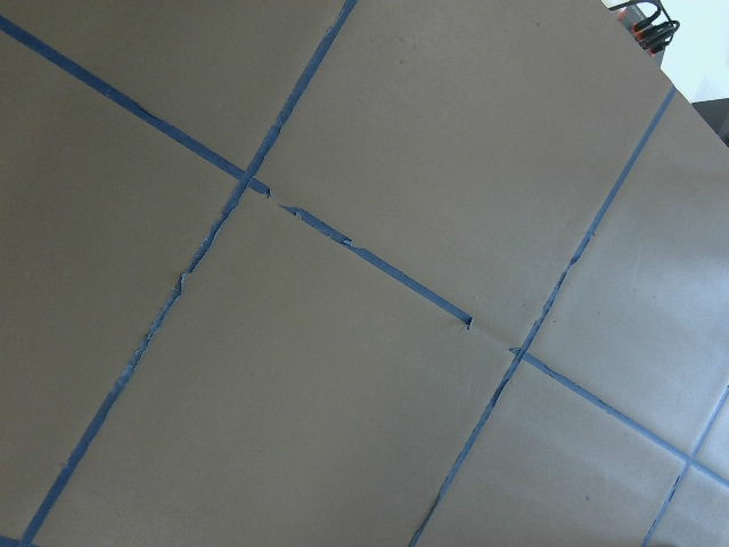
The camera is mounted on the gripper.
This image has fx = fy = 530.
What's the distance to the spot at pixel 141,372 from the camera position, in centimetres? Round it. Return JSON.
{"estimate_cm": 49}
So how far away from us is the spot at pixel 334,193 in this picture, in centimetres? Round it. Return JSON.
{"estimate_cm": 54}
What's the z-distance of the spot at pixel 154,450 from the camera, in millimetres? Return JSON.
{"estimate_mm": 509}
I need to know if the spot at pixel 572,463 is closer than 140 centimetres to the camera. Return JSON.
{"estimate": true}
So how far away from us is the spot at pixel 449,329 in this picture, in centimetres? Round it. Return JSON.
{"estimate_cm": 61}
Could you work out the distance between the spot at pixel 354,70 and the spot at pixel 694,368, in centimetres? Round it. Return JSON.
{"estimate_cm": 66}
